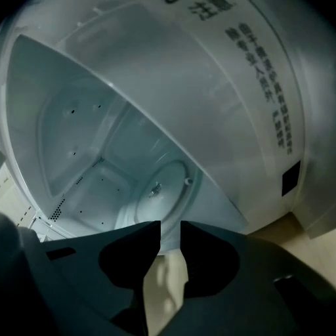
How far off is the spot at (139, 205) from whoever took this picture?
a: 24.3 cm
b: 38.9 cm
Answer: a
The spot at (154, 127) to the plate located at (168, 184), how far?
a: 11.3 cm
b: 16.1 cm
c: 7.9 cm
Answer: b
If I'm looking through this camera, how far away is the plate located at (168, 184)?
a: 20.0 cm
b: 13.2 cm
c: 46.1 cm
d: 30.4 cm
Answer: a
